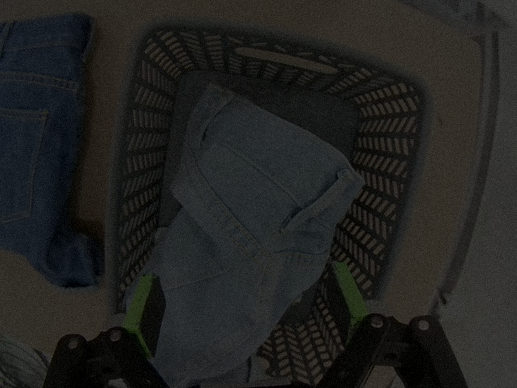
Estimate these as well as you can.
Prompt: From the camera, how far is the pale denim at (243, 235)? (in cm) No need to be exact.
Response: 17 centimeters.

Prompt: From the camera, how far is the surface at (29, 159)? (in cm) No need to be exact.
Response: 24 centimeters.

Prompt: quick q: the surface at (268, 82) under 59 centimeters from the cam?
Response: Yes.

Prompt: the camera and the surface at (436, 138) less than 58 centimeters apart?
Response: Yes.

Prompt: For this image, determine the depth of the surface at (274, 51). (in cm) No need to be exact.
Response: 20 centimeters.

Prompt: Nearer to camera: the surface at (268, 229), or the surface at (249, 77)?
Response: The surface at (268, 229).

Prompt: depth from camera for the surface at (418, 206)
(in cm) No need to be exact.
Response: 34 centimeters.

